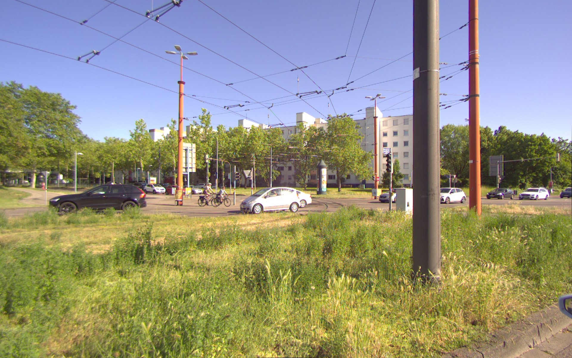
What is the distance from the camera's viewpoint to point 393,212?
458 inches

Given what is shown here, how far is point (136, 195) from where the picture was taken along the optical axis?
17.3 metres

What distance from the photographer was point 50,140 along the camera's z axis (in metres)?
56.1

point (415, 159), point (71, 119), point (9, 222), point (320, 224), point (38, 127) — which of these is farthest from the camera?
point (71, 119)

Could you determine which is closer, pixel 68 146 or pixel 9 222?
pixel 9 222

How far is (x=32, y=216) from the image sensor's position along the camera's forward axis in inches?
401

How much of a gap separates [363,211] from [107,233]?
11.2 metres

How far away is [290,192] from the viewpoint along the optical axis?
18836 millimetres

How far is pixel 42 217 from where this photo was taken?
10198mm

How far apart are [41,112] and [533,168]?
11042cm

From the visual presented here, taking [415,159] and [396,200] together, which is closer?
[415,159]

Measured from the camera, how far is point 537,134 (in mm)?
62125

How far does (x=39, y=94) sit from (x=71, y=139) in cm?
1134

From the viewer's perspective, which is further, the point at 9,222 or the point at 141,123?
the point at 141,123

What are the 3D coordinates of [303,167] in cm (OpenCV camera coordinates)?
(342, -292, 6641)

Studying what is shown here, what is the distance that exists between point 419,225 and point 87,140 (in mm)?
88284

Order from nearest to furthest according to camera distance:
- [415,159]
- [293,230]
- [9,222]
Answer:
[415,159] < [293,230] < [9,222]

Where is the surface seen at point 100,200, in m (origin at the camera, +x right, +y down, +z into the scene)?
(-10.41, 1.03, 16.27)

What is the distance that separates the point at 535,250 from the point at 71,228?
11.7m

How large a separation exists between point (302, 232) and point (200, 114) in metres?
46.1

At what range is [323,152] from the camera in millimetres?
58737

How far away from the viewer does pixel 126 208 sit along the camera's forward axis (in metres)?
12.6

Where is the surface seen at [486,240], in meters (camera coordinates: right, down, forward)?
(3.38, 0.97, 4.99)
